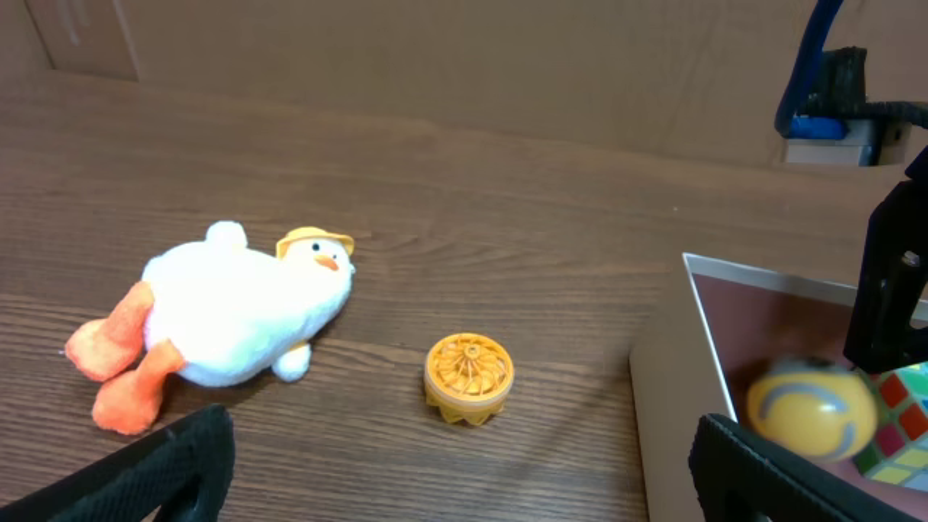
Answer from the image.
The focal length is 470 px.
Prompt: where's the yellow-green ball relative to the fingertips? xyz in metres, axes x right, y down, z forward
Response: [0.179, 0.038, 0.146]

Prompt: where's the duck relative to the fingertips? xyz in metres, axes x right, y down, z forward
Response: [-0.119, -0.012, 0.141]

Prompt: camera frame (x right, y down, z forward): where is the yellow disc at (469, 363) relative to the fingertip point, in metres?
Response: [0.003, 0.025, 0.180]

